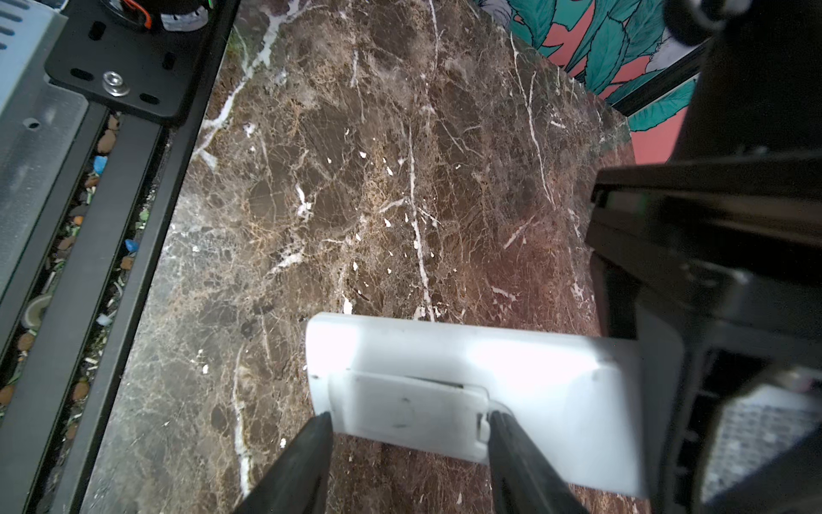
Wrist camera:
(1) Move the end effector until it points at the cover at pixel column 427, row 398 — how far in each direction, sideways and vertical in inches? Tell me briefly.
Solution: About 0.3 in to the right and 0.1 in up.
